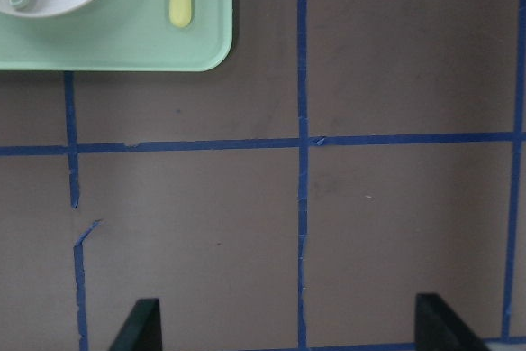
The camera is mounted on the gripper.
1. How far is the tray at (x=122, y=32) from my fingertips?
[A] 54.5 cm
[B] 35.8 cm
B
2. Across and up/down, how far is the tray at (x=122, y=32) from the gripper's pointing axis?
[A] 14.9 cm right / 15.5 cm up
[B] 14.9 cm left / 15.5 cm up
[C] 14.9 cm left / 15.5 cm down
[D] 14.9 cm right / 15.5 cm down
B
